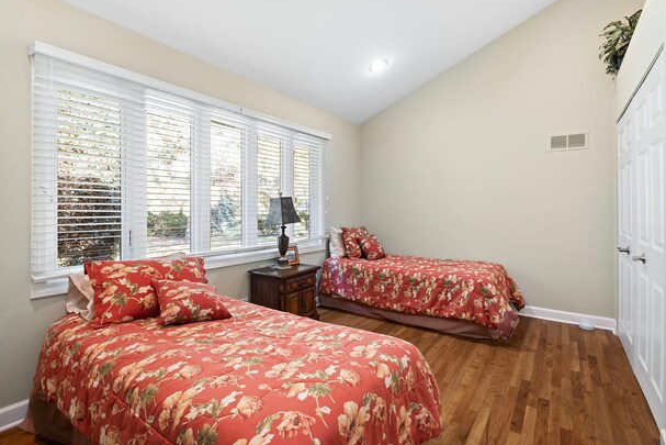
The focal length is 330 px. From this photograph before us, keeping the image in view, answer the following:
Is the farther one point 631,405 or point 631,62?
point 631,62

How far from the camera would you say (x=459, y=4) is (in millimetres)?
3141

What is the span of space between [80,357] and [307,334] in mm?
1038

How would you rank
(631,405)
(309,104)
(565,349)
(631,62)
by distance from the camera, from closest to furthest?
1. (631,405)
2. (631,62)
3. (565,349)
4. (309,104)

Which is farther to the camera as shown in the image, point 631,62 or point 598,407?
point 631,62

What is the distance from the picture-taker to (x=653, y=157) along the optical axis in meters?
1.90

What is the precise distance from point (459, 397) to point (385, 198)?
2974mm

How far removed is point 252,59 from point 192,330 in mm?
2380

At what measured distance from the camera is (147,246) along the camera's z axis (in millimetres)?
2477

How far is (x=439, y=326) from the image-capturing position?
10.9 feet

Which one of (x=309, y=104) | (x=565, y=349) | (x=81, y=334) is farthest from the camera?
(x=309, y=104)

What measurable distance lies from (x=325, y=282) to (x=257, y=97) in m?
2.23

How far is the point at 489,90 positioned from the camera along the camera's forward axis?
3951mm

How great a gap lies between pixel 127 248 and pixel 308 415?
1948mm

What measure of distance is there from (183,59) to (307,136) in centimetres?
162

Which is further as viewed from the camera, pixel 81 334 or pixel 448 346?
pixel 448 346

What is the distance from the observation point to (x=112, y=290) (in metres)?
1.84

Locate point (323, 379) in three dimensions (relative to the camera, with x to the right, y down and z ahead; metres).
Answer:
(-0.04, 0.57, 1.22)

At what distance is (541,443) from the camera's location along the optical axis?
173 centimetres

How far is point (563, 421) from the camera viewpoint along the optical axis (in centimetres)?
191

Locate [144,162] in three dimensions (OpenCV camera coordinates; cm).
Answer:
(-138, -44, 244)

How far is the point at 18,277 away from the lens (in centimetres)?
189

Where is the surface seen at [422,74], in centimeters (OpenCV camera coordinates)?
(113, -185, 415)
